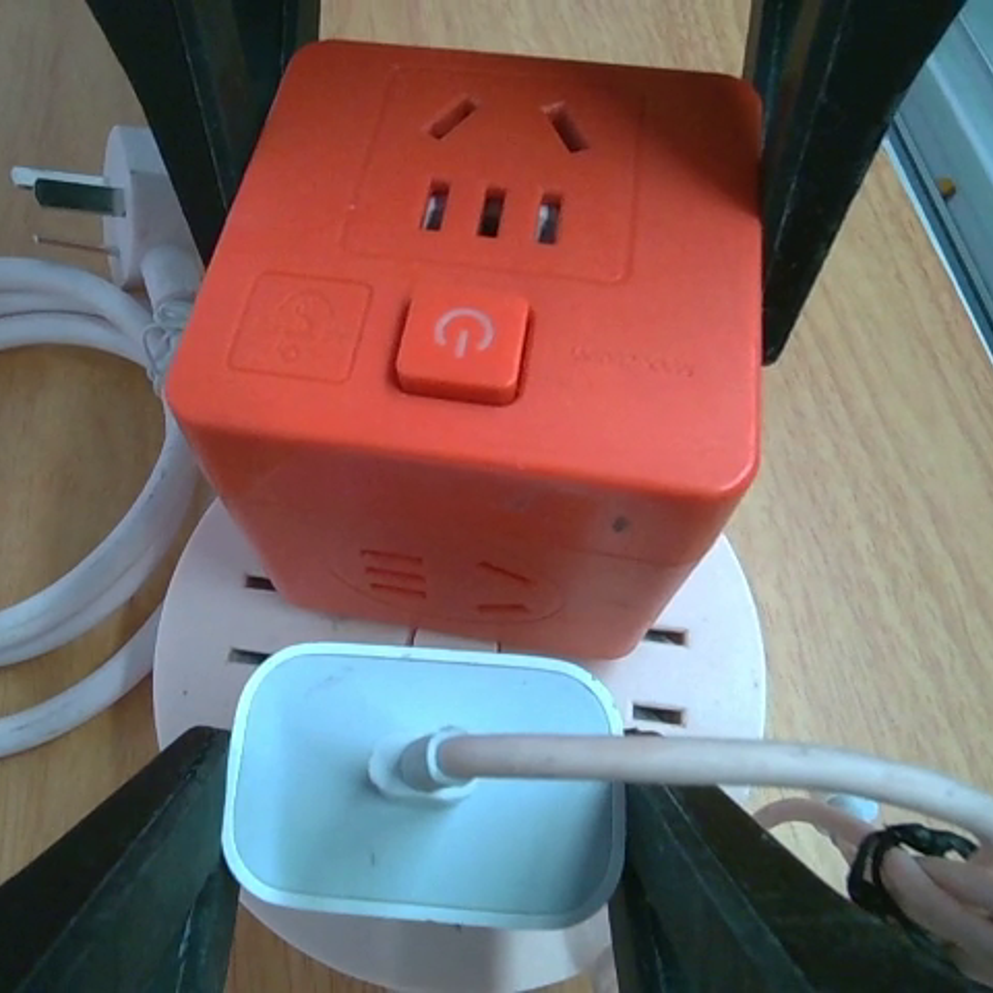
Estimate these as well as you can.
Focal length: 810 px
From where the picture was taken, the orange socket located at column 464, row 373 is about 8 centimetres away.
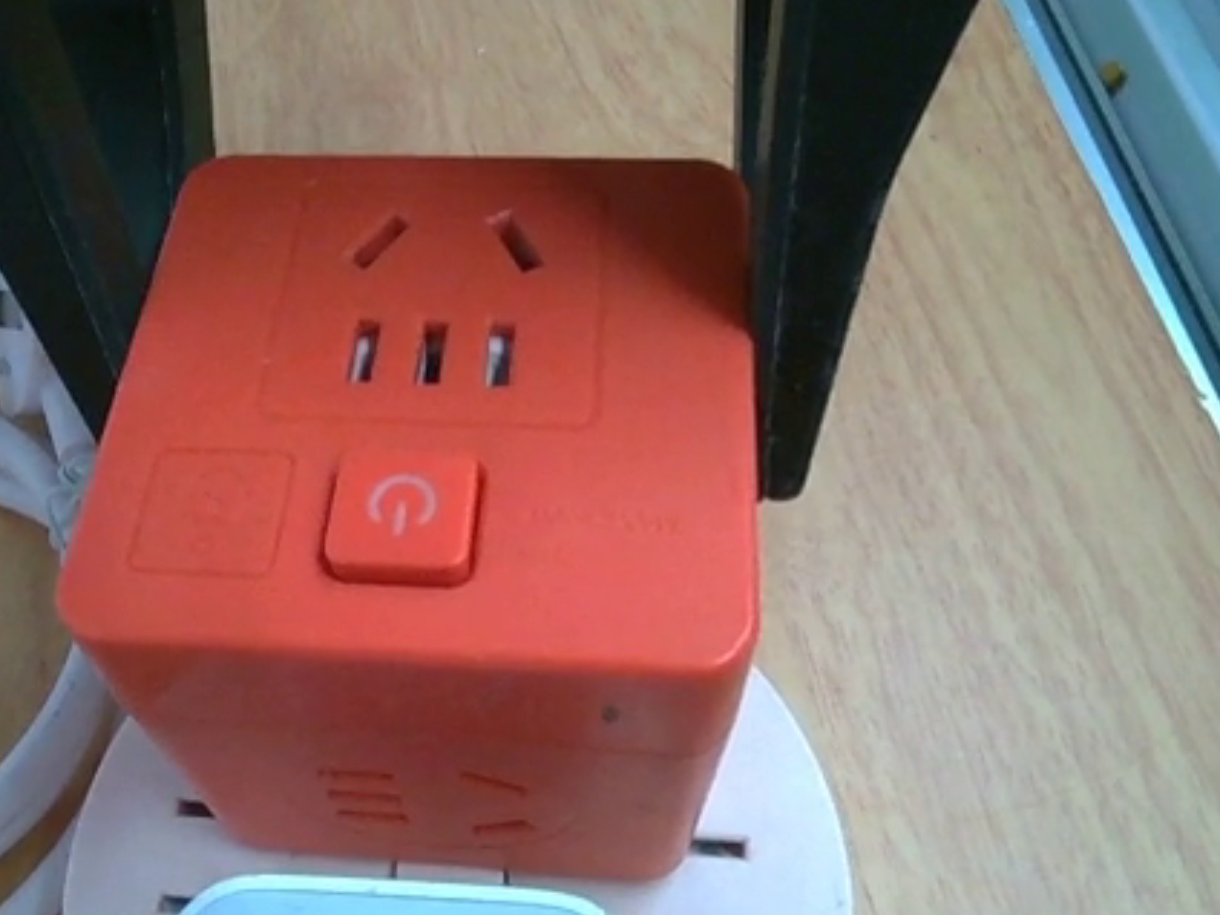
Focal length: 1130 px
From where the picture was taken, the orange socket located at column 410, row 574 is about 9 centimetres away.
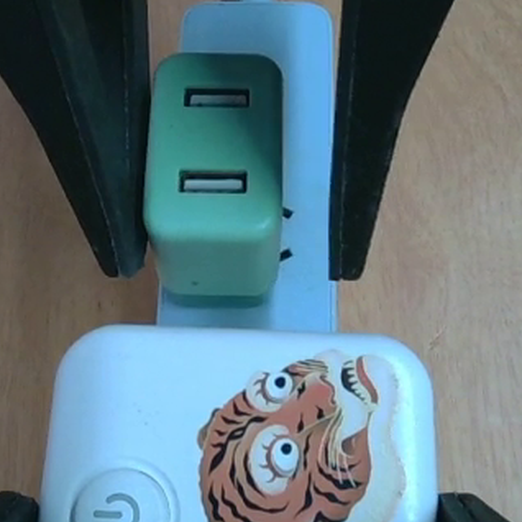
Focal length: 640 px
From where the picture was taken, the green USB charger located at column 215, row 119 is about 12 centimetres away.
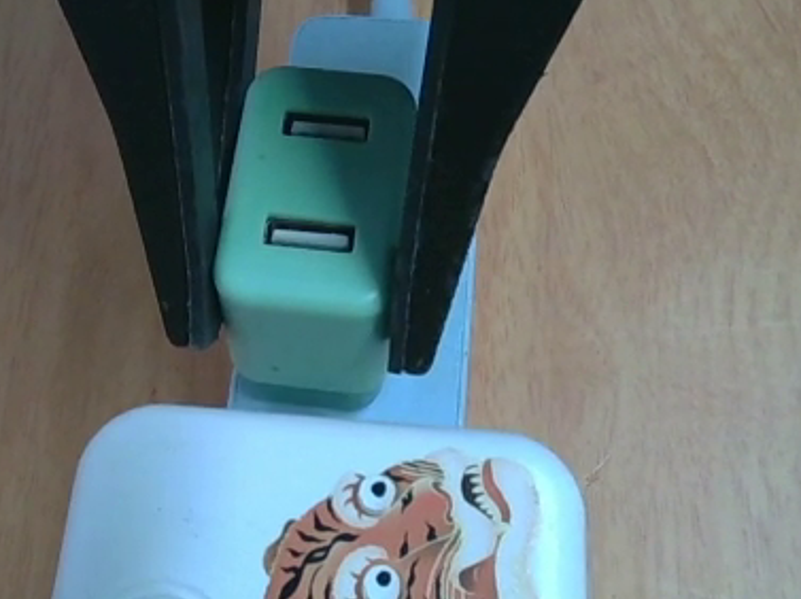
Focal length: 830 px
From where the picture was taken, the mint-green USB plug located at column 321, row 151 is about 11 centimetres away.
